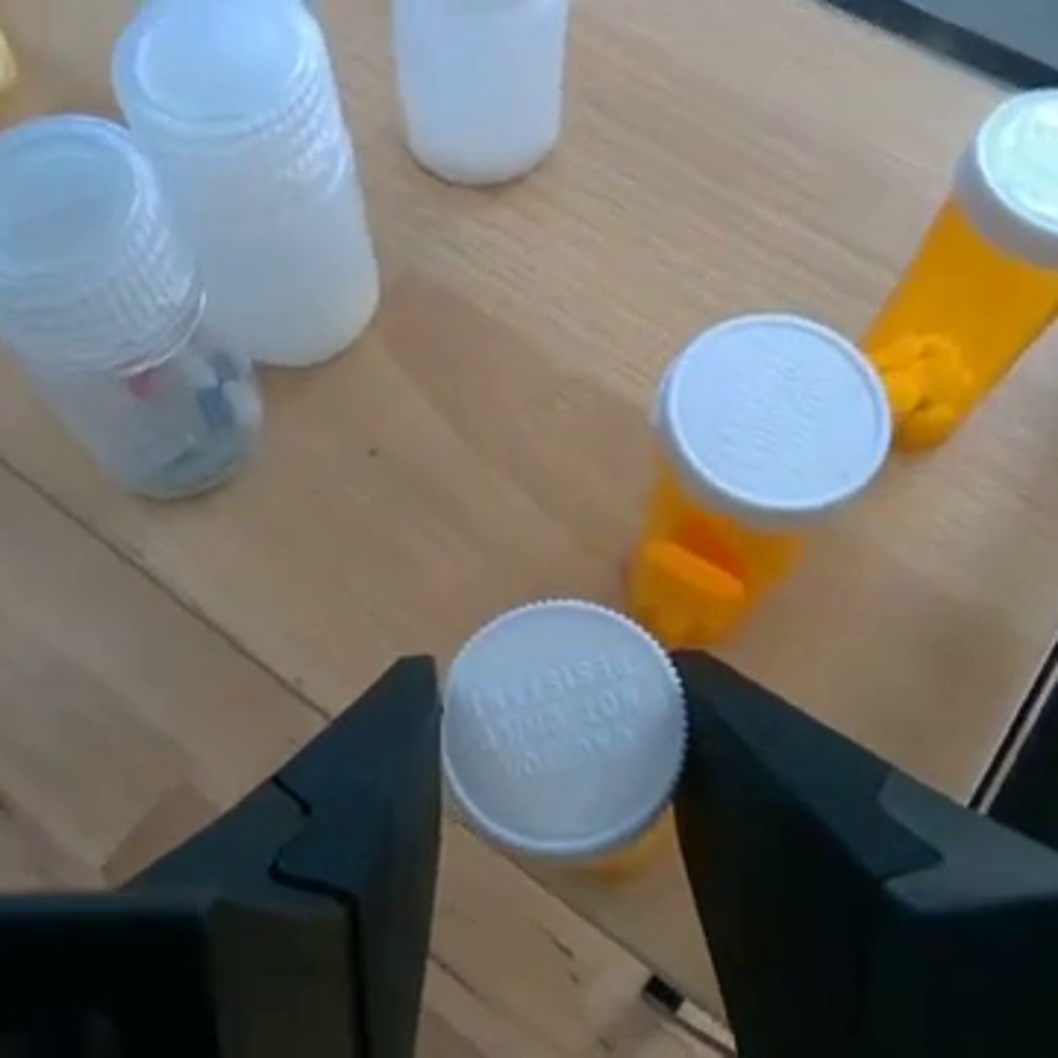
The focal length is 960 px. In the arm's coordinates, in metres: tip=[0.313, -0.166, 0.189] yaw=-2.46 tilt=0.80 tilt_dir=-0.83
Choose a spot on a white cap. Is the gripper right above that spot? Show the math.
White cap: at (562, 724)
Going straight down, the gripper lands at: (563, 691)
Error right in the image ≈ -0.001 m
Error up in the image ≈ -0.007 m
Image right, in the arm's axes = (cos(yaw), sin(yaw)) = (cos(-2.46), sin(-2.46)) = (-0.777, -0.630)
Image up, in the arm's axes = (-sin(yaw), cos(yaw)) = (0.630, -0.777)
Move = error right × image right + error up × image up = -0.001 × (-0.777, -0.630) + (-0.007) × (0.630, -0.777) = (-0.004, 0.006) m
Target = tip + move = (0.313, -0.166) + (-0.004, 0.006) = (0.309, -0.160) m
Length of the move = √((-0.004)² + 0.006²) = 0.007 m
Lined up (within 0.02 m)? 0.007 < 0.02, so yes
